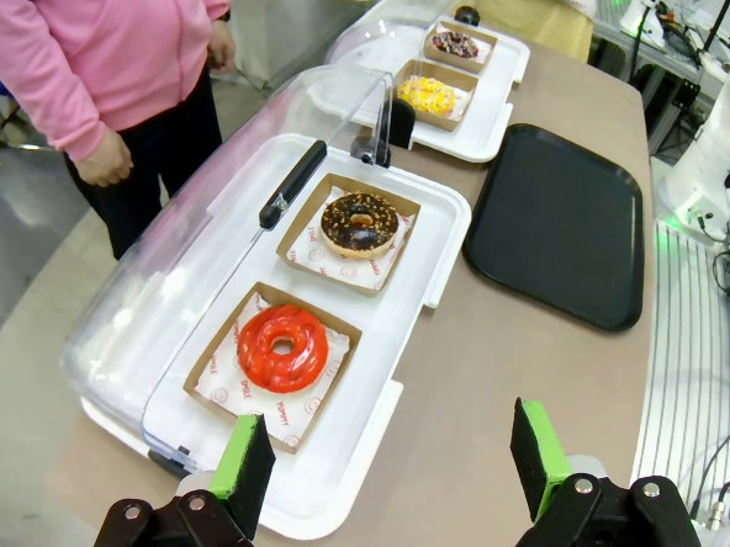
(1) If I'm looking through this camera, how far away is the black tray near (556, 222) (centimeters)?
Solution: Close to 61 cm.
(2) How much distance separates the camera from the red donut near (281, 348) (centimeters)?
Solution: I'd say 44 cm.
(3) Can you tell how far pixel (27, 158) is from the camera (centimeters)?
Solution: It's about 184 cm away.
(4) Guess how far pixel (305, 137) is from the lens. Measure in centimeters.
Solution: 39 cm.
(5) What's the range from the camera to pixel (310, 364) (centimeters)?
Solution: The camera is 42 cm from pixel (310, 364).
